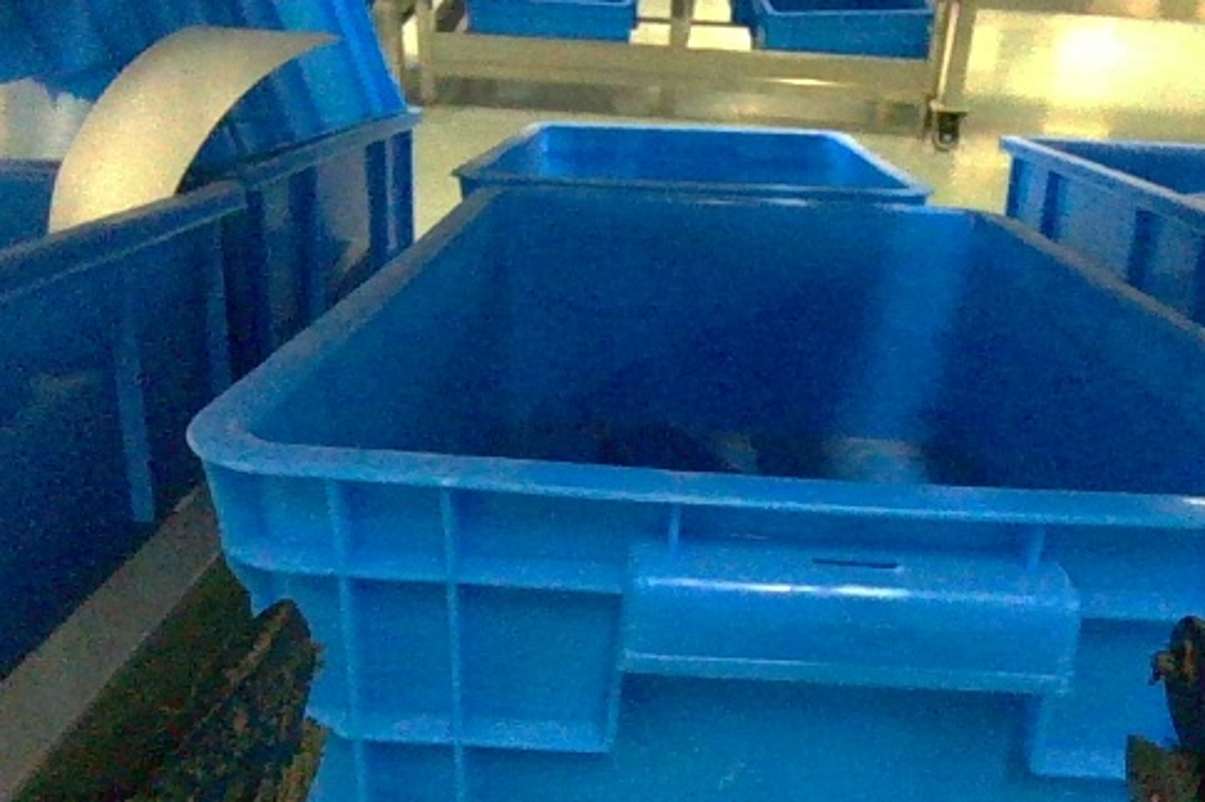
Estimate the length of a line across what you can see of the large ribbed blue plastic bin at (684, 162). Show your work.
Physical size ≈ 32.3 cm
Edge pixels: (478, 158), (895, 168)
Apparent size = √((895 - 478)² + (168 - 158)²) = 417 px
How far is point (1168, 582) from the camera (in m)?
0.234
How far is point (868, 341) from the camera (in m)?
0.640
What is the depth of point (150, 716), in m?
0.076
